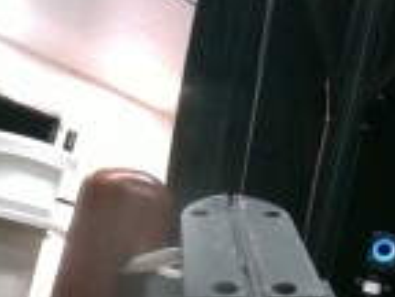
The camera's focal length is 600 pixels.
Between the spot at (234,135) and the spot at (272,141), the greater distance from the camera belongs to the spot at (234,135).
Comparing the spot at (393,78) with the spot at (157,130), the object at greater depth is the spot at (157,130).
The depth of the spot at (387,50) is 1.6 m.
